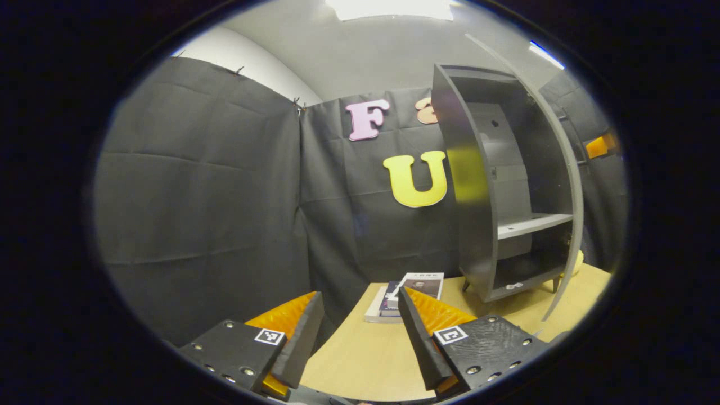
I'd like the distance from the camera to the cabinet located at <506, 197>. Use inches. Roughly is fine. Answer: It's about 23 inches away.
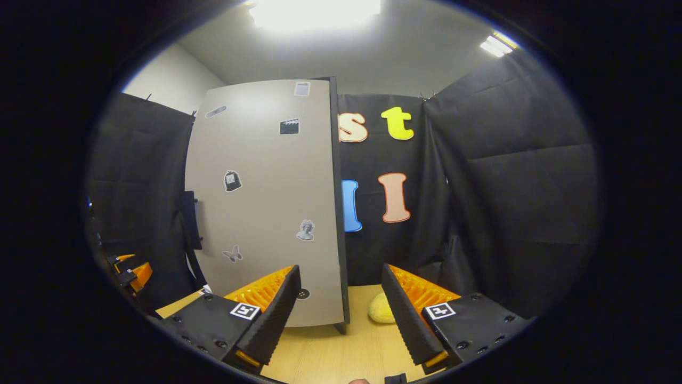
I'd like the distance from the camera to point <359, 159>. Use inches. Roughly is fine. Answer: It's about 37 inches away.
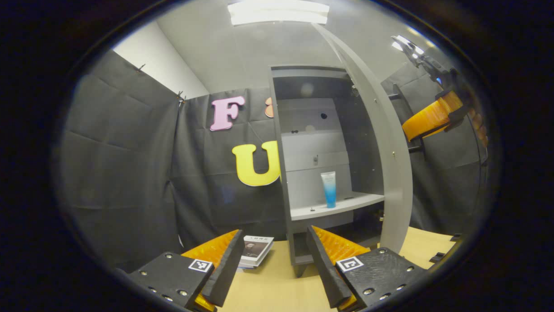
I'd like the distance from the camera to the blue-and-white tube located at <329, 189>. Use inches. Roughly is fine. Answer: It's about 18 inches away.
